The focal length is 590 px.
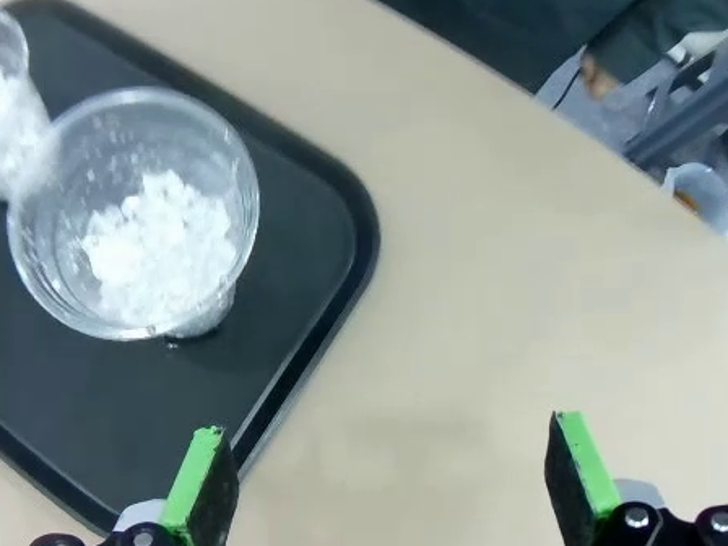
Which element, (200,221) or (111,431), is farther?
(111,431)

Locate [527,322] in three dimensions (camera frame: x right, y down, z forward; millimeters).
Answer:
(104, 32, 360)

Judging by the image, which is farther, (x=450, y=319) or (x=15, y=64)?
(x=450, y=319)

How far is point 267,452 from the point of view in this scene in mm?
322

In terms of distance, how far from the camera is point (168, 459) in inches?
12.26

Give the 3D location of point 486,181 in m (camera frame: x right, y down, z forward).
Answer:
(0.081, -0.060, 0.376)

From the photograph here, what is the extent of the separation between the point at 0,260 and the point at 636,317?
0.423 metres

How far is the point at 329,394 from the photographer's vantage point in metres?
0.335

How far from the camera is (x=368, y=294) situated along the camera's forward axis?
350 mm

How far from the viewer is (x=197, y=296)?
0.236m

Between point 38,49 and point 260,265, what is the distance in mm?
234

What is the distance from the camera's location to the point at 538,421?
347 mm

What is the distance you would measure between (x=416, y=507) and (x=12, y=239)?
262 millimetres

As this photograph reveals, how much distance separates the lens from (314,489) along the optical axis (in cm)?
32.2

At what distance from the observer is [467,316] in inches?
13.99

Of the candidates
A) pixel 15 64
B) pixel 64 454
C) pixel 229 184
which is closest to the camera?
pixel 229 184

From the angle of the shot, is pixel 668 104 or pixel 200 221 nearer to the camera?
pixel 200 221

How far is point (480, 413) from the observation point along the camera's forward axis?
343 mm

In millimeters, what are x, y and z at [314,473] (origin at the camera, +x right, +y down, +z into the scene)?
(-28, 117, 324)

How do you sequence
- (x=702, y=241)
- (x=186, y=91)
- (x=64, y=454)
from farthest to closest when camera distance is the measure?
(x=702, y=241) > (x=186, y=91) > (x=64, y=454)

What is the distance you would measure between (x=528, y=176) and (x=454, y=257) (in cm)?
8.1

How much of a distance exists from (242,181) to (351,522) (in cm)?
21.7

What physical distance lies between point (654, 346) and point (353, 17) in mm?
316
